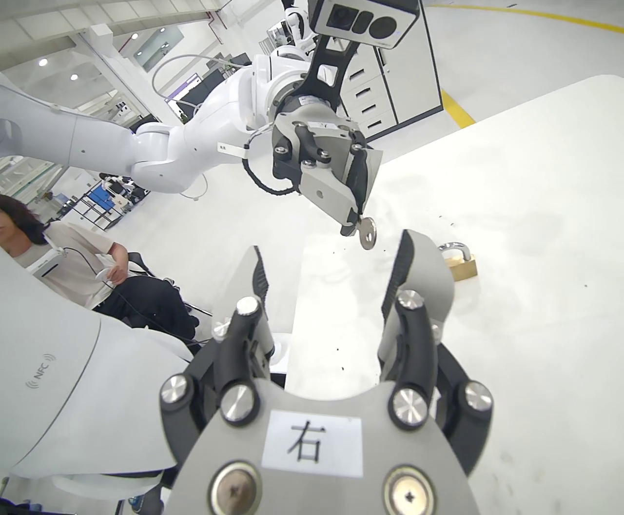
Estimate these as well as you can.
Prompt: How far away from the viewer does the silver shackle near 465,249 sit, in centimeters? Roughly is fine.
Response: about 25 cm

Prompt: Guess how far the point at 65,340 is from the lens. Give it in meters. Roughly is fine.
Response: about 0.25 m

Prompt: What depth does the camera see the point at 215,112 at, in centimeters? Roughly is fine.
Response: about 31 cm

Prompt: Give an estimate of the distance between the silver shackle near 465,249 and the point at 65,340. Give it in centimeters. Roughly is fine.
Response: about 47 cm

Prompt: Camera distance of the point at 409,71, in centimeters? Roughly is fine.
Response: about 189 cm

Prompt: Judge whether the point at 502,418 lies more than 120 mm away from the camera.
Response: yep

